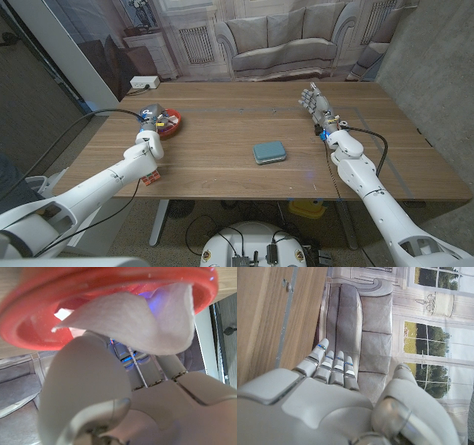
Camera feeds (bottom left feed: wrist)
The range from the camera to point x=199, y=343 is 23.1in.
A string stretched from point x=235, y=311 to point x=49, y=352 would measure 71.7in.
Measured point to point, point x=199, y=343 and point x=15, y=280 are 28.4in apart.
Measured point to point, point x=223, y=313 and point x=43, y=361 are 74.7in apart.
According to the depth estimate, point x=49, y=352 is 18.8in from the camera.
